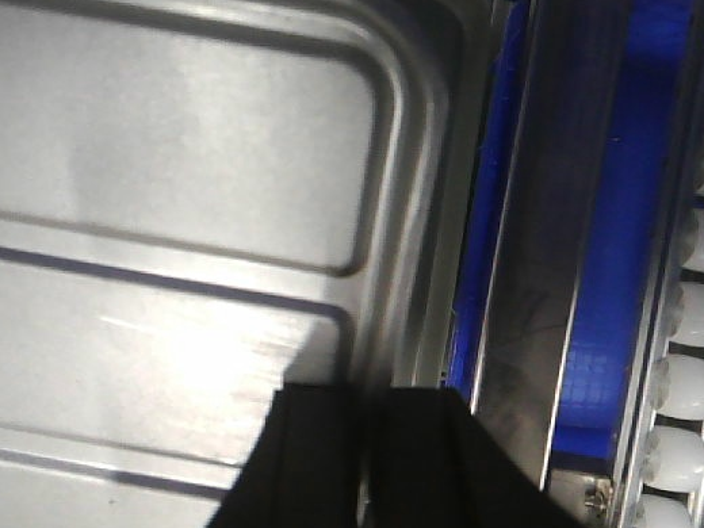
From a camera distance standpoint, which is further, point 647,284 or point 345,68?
point 647,284

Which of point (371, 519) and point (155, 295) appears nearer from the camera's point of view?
point (371, 519)

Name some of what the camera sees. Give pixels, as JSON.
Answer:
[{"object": "blue box", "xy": [600, 291]}]

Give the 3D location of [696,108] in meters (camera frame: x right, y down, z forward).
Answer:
(0.146, -0.066, 0.284)

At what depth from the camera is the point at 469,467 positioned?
0.284 feet

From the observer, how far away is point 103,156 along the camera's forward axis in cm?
11.9

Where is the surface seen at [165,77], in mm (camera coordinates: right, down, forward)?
(-32, -32, 116)

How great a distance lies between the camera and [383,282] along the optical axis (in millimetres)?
118

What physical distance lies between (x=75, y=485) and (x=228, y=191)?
0.066 m

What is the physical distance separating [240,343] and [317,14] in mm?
59

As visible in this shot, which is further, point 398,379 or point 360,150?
point 398,379

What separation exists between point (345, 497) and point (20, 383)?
77mm

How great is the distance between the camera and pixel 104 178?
0.391 ft

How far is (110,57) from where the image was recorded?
11.5cm

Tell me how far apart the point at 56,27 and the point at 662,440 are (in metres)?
0.292

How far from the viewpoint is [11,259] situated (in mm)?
123

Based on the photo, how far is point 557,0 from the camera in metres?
0.274

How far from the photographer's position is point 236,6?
10.9 centimetres
